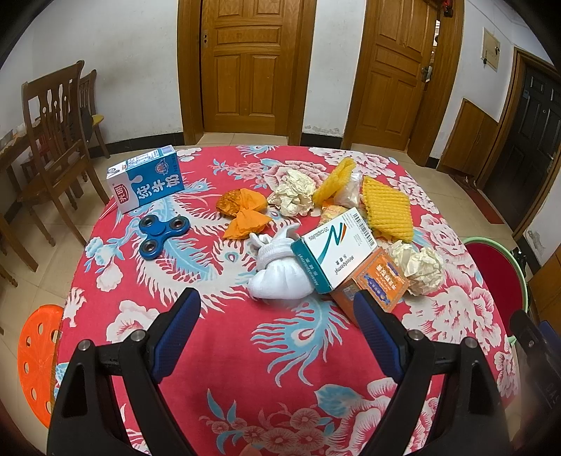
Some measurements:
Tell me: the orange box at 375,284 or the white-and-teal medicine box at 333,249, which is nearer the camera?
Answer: The orange box, I think.
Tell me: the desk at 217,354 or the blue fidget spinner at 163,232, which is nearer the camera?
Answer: The desk, I think.
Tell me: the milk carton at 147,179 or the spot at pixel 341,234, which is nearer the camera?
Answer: The spot at pixel 341,234, I think.
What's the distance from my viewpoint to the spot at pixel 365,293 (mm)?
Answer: The camera is 103 mm from the spot at pixel 365,293.
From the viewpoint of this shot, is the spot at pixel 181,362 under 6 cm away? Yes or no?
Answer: no
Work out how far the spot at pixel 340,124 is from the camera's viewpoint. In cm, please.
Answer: The spot at pixel 340,124 sits about 156.0 cm away.
